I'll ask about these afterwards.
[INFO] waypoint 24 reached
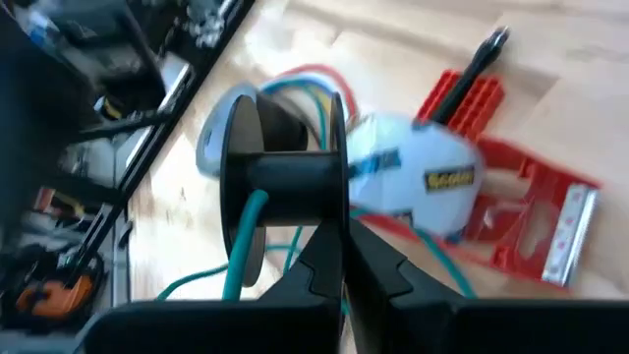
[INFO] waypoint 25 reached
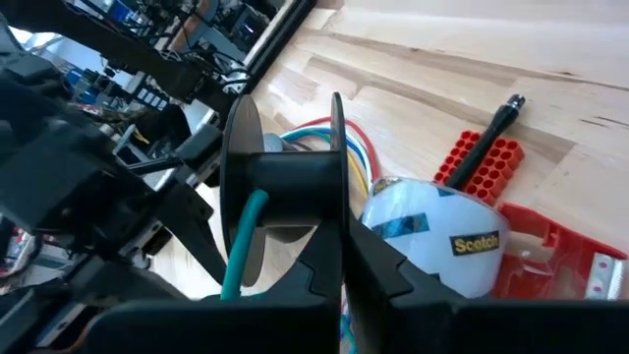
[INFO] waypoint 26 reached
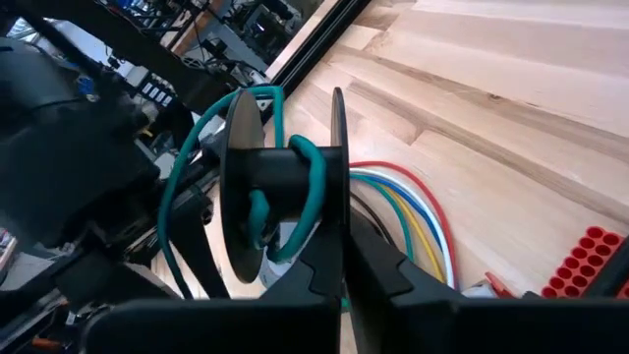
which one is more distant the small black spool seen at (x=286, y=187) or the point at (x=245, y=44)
Looks like the point at (x=245, y=44).
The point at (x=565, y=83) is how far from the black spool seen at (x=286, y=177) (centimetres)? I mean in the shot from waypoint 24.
My estimate is 19.5 centimeters.
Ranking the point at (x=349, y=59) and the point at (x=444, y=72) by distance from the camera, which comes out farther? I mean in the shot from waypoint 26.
Probably the point at (x=349, y=59).
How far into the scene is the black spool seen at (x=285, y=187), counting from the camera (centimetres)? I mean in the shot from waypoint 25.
The depth is 11.2 centimeters.
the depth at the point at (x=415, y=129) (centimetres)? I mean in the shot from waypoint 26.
Maybe 36.2 centimeters.
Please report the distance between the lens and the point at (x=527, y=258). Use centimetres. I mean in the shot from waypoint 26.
It's roughly 22.8 centimeters from the lens.
